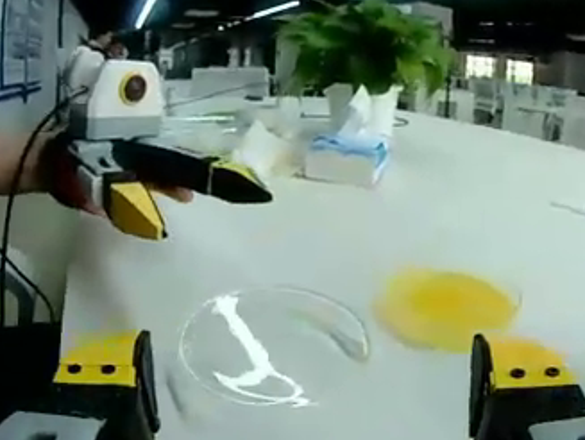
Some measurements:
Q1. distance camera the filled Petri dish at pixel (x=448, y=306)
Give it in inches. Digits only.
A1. 10

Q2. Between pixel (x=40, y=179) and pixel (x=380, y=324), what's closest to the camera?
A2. pixel (x=380, y=324)

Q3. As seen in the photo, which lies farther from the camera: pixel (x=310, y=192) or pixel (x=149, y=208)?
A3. pixel (x=310, y=192)

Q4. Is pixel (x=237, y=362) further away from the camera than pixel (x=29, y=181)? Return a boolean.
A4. False

